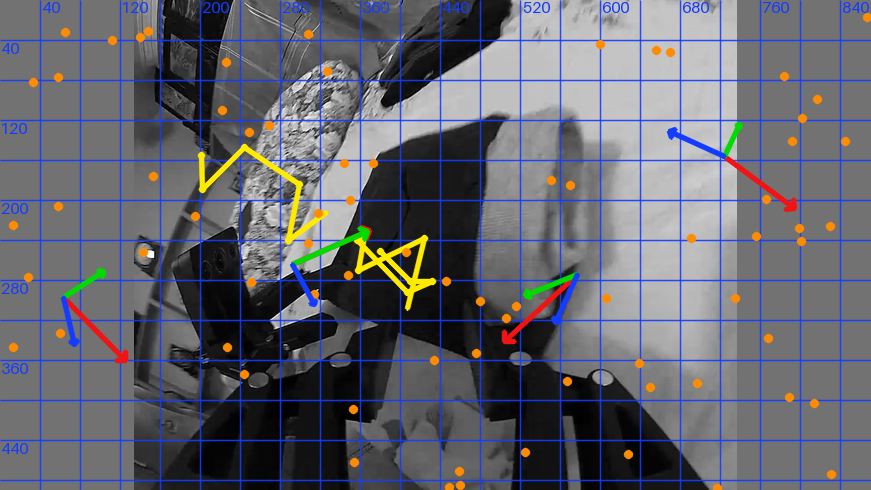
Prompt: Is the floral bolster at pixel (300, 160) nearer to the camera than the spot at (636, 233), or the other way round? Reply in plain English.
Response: In this photo, of the spot at (636, 233) and the floral bolster at pixel (300, 160), the one closer to the camera is the spot at (636, 233).

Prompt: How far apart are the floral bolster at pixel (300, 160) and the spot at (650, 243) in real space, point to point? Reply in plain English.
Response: The floral bolster at pixel (300, 160) and the spot at (650, 243) are 0.712 meters apart.

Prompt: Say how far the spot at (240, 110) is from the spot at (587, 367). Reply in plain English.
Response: The distance separating the spot at (240, 110) and the spot at (587, 367) is roughly 1.603 meters.

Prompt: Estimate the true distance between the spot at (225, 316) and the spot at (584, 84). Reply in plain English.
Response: The vector from the spot at (225, 316) to the spot at (584, 84) has a length of 0.377 meters.

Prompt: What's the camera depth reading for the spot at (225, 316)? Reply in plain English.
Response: The spot at (225, 316) lies at roughly 0.182 meters from the camera.

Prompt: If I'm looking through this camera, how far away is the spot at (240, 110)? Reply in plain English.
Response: The range from the camera to the spot at (240, 110) is 1.036 meters.

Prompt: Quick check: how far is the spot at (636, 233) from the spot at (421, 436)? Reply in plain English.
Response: A string stretched from the spot at (636, 233) to the spot at (421, 436) would measure 0.165 meters.

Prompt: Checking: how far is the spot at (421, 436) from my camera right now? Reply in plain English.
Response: In this image, the depth of the spot at (421, 436) is roughly 0.133 meters.

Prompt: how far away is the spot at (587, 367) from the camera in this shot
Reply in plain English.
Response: The depth at the spot at (587, 367) is 0.104 meters.

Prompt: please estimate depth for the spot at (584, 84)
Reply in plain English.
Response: Along the camera's viewing axis, the spot at (584, 84) is 0.192 meters out.

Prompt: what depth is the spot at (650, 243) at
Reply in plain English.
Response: From the lens, the spot at (650, 243) is about 0.110 meters away.

